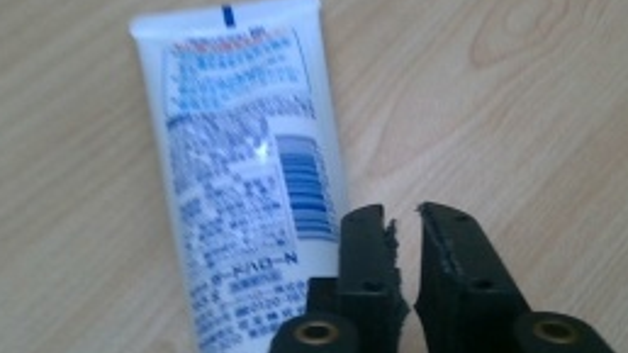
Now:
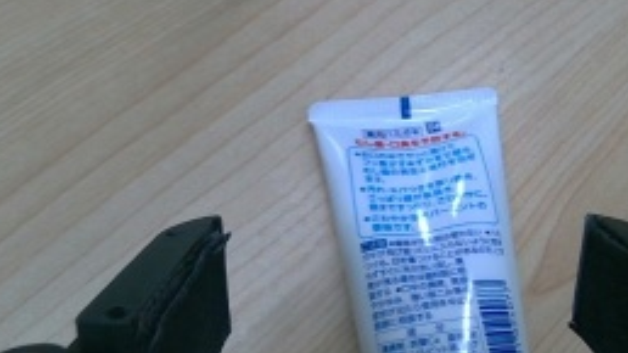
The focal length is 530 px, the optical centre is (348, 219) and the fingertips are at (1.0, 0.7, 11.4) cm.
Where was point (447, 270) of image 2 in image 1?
[249, 131]
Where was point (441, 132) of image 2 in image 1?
[265, 35]
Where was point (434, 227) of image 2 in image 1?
[242, 100]
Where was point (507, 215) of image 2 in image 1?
[326, 91]
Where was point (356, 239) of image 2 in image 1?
[163, 119]
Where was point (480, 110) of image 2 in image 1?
[304, 14]
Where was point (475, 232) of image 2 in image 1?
[282, 98]
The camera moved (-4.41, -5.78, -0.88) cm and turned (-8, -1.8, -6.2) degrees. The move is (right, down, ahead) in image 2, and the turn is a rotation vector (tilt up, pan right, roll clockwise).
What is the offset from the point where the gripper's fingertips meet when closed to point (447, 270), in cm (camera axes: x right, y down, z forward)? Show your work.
In image 1: (249, 131)
Lens distortion: small
With the camera's turn undone = (249, 131) rotated by (8, 1.8, 6.2) degrees = (277, 44)
Shift in y = 44 - 270 = -226 px
Pixels from centre = 44 - 219 = -175 px
Depth = (focal length * move down - pixels from centre * move ahead) / shift = (530 * (-5.78) - (-175) * (-0.88)) / (-226) = (-3063.4 - 154) / (-226) = -3217.4 / (-226) = 14.2 cm
Right of the camera = (x - centre x) * depth / focal length = (447 - 348) * 14.2 / 530 = 2.7 cm
Down from the camera = (y - centre y) * depth / focal length = (270 - 219) * 14.2 / 530 = 1.4 cm
From the fingertips = (right, down, depth) - fingertips = (2.7, 1.4, 14.2) - (1.0, 0.7, 11.4) = (1.7, 0.7, 2.8) cm
Is that point where the fingertips would close? no
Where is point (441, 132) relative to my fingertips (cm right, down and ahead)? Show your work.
In image 1: (265, 35)
Lens distortion: small
With the camera's turn undone = (265, 35) rotated by (8, 1.8, 6.2) degrees = (303, -59)
Shift in y = -59 - 132 = -191 px
Pixels from centre = -59 - 219 = -278 px
Depth = (focal length * move down - pixels from centre * move ahead) / shift = (530 * (-5.78) - (-278) * (-0.88)) / (-191) = (-3063.4 - 244.64) / (-191) = -3308.04 / (-191) = 17.3 cm
Right of the camera = (x - centre x) * depth / focal length = (441 - 348) * 17.3 / 530 = 3.0 cm
Down from the camera = (y - centre y) * depth / focal length = (132 - 219) * 17.3 / 530 = -2.8 cm
From the fingertips = (right, down, depth) - fingertips = (3.0, -2.8, 17.3) - (1.0, 0.7, 11.4) = (2.0, -3.5, 5.9) cm
Is that point where the fingertips would close? no
